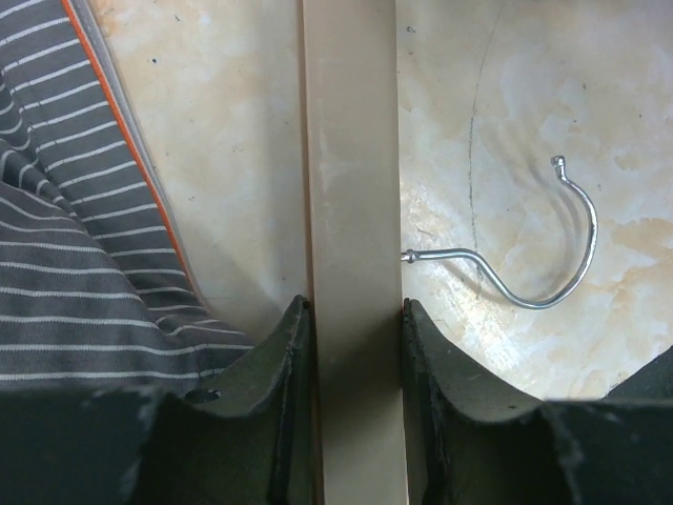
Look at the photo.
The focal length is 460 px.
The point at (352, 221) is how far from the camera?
approx. 0.128 m
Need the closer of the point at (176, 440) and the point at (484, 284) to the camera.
the point at (176, 440)
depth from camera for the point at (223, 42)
approx. 0.158 m
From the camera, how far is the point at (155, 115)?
approx. 0.155 m
